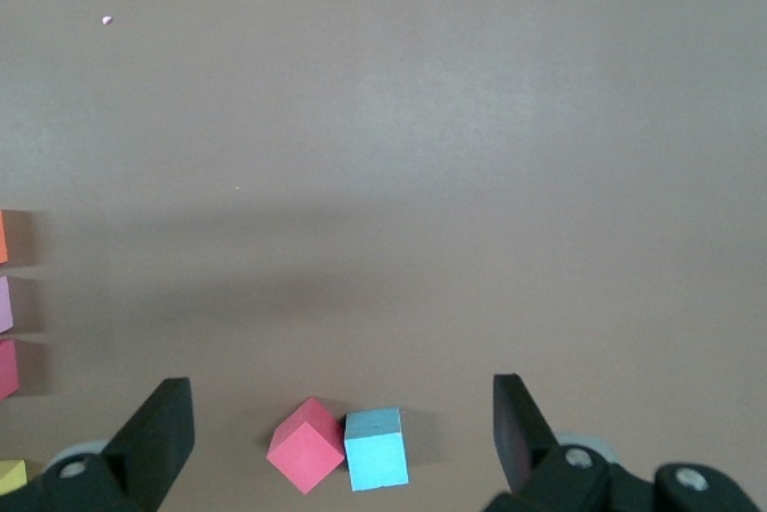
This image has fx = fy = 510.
Lining the jaws up with the blue block at (376, 455) requires a translation of 1.3 centimeters to the right and 26.1 centimeters down.
Along where the gripper points, the separation between its tips and the blue block at (376, 455) is 35.5 centimeters.
